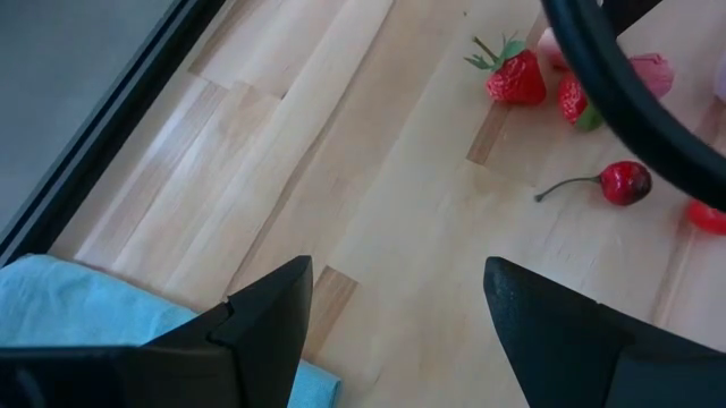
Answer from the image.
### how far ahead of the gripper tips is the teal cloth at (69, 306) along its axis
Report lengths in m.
0.099 metres

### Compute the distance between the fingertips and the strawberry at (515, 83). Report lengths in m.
0.153 metres

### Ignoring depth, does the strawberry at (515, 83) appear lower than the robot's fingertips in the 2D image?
no

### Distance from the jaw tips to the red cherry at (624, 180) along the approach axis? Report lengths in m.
0.084 metres

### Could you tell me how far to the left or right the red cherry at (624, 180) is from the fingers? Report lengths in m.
0.122 metres to the right

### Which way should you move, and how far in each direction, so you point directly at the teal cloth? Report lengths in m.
0.200 metres to the left / 0.084 metres down

